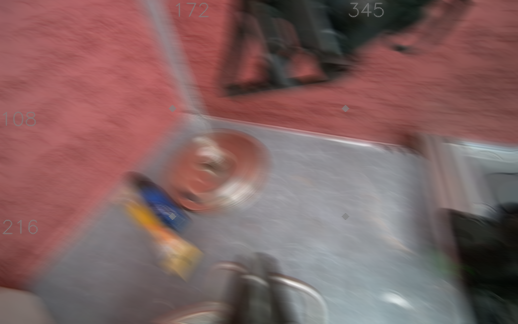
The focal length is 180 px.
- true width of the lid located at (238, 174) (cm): 26.3
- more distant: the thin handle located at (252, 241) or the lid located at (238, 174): lid
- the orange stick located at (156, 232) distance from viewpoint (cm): 37.1
